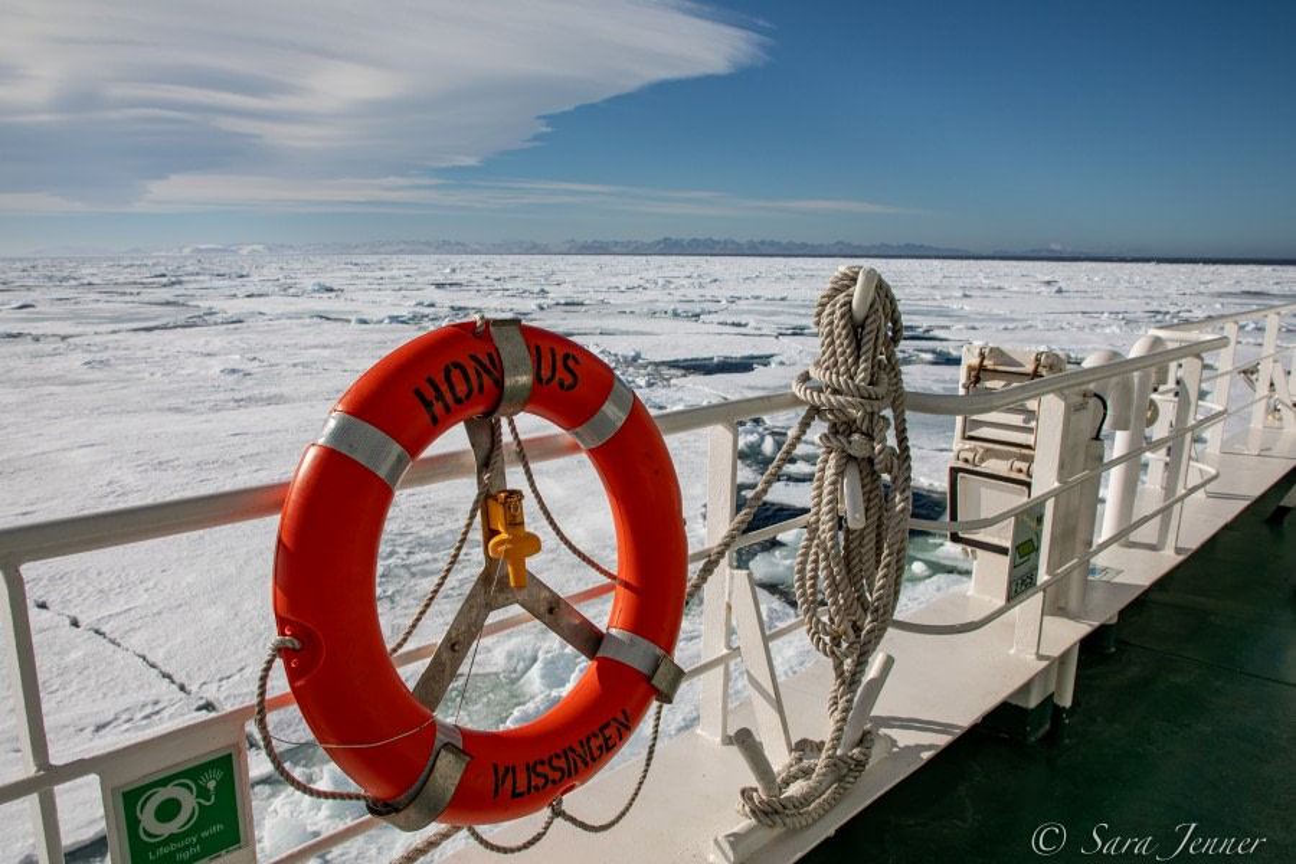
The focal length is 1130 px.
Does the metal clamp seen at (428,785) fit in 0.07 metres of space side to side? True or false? True.
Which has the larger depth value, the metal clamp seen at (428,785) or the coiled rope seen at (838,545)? The coiled rope.
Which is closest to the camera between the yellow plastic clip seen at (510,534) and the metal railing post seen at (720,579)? The yellow plastic clip.
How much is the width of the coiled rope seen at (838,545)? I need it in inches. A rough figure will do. 7 inches.
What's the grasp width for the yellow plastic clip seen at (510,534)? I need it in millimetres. 66 millimetres.
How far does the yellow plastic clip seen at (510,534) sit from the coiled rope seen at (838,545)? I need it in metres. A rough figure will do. 0.68 metres.
